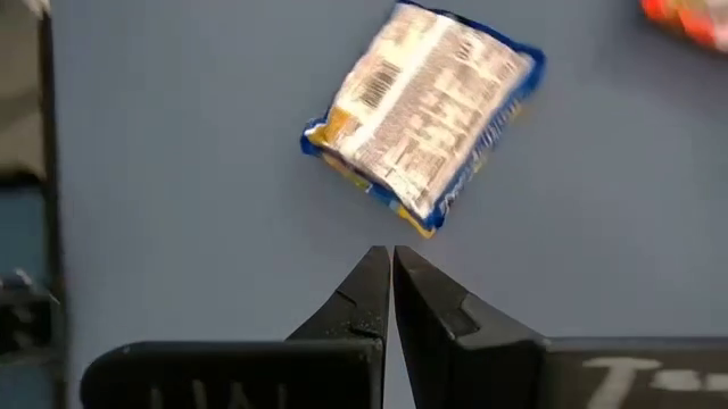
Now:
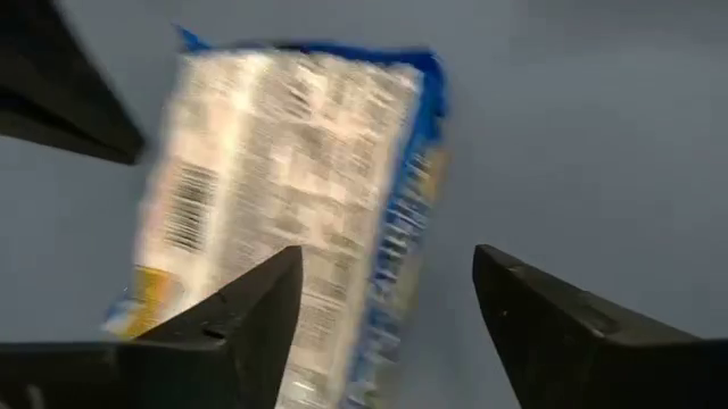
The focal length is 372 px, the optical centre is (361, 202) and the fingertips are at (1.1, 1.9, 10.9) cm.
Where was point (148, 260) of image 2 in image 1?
[342, 105]
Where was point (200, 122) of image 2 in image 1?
[401, 41]
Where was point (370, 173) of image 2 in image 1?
[490, 100]
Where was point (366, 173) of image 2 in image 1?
[488, 99]
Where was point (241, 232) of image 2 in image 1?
[407, 106]
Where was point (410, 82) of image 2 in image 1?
[527, 63]
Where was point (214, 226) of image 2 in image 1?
[391, 98]
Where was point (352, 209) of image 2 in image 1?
[474, 114]
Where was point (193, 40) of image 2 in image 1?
out of view
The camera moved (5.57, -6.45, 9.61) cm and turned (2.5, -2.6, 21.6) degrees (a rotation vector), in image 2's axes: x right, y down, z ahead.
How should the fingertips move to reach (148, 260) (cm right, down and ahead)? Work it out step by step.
In image 1: (342, 105)
Lens distortion: small
Corrected for the turn = (342, 105) rotated by (-2.5, 2.6, -21.6) degrees = (328, 133)
Parallax in x = 328 - 148 = 180 px
Pixels from centre = 328 - 361 = -33 px
Depth = (focal length * move right - pixels from centre * move ahead) / parallax = (372 * 5.57 - (-33) * 9.61) / 180 = (2072.04 - (-317.13)) / 180 = 2389.17 / 180 = 13.3 cm
Right of the camera = (x - centre x) * depth / focal length = (148 - 361) * 13.3 / 372 = -7.6 cm
Down from the camera = (y - centre y) * depth / focal length = (260 - 202) * 13.3 / 372 = 2.1 cm
From the fingertips = (right, down, depth) - fingertips = (-7.6, 2.1, 13.3) - (1.1, 1.9, 10.9) = (-8.7, 0.2, 2.4) cm
Between the fingers? no
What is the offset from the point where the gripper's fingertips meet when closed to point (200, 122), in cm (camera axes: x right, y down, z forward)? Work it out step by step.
In image 1: (401, 41)
Lens distortion: small
Corrected for the turn = (401, 41) rotated by (-2.5, 2.6, -21.6) degrees = (359, 53)
Parallax in x = 359 - 200 = 159 px
Pixels from centre = 359 - 361 = -2 px
Depth = (focal length * move right - pixels from centre * move ahead) / parallax = (372 * 5.57 - (-2) * 9.61) / 159 = (2072.04 - (-19.22)) / 159 = 2091.26 / 159 = 13.2 cm
Right of the camera = (x - centre x) * depth / focal length = (200 - 361) * 13.2 / 372 = -5.7 cm
Down from the camera = (y - centre y) * depth / focal length = (122 - 202) * 13.2 / 372 = -2.8 cm
From the fingertips = (right, down, depth) - fingertips = (-5.7, -2.8, 13.2) - (1.1, 1.9, 10.9) = (-6.8, -4.7, 2.3) cm
Between the fingers? no
